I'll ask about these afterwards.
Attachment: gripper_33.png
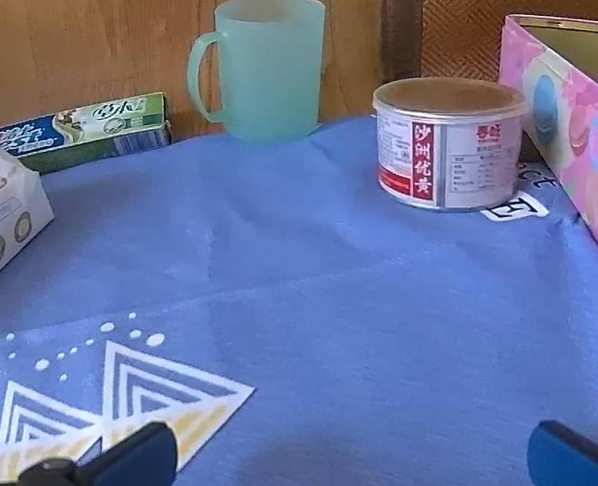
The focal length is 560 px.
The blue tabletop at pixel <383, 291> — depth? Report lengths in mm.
238 mm
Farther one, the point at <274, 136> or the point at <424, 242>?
the point at <274, 136>
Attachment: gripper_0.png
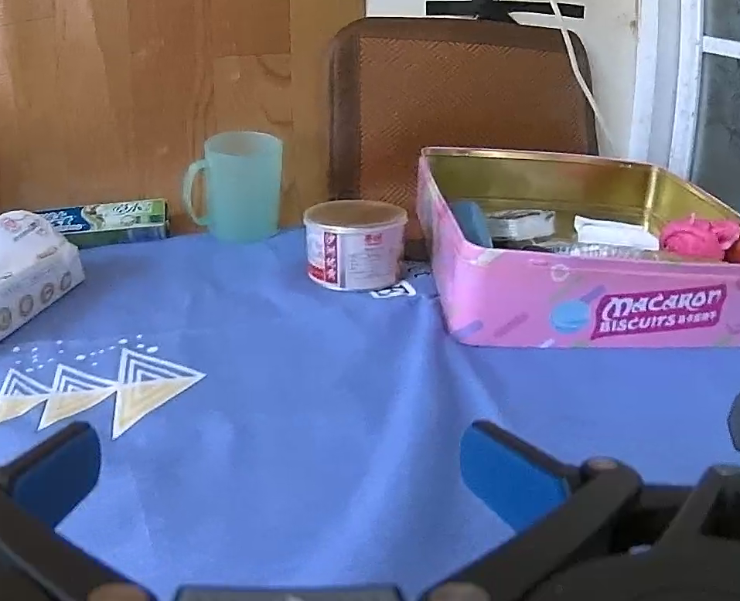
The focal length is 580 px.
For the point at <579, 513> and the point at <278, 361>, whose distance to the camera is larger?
the point at <278, 361>
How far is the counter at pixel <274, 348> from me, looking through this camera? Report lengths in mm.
387 mm
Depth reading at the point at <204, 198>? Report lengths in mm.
601 mm
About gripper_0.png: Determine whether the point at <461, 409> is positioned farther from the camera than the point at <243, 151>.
no
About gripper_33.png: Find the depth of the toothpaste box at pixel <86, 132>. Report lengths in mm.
422 mm
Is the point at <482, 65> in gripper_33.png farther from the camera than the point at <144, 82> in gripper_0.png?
no
